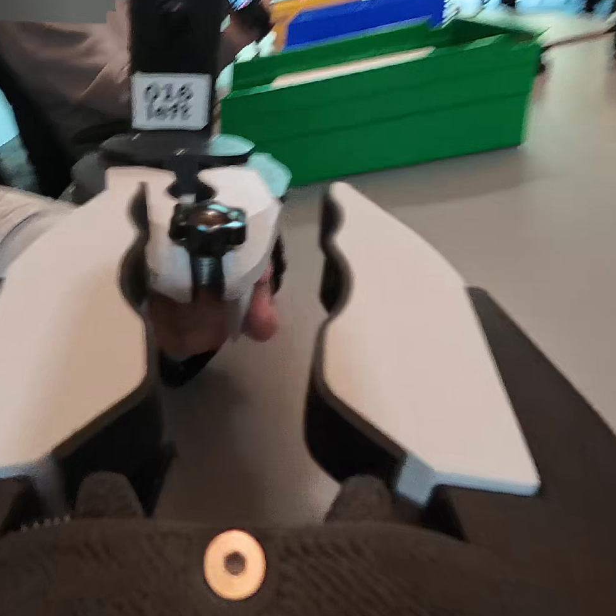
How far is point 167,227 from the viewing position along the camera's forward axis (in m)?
0.149

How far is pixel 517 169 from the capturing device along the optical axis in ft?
1.445

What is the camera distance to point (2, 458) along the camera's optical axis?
0.063 m

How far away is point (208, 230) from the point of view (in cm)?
13.1

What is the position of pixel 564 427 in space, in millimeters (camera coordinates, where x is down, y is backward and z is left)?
(15, -79, -34)

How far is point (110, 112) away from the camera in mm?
957

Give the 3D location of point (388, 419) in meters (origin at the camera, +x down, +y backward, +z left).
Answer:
(0.014, -0.076, -0.010)

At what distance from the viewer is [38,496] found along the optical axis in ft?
0.211

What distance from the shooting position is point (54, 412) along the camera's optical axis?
0.069 metres

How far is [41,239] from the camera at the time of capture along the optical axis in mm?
96

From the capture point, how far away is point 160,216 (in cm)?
15.5

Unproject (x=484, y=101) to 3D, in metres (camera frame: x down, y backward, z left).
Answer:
(-0.186, -0.444, -0.152)
